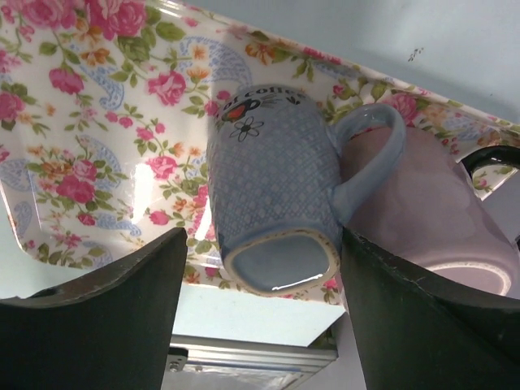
The side of the image the blue-grey textured mug must move toward to reach the floral tray at (116, 84) is the left.
Vertical direction of the floral tray at (116, 84) from the blue-grey textured mug in the frame: up
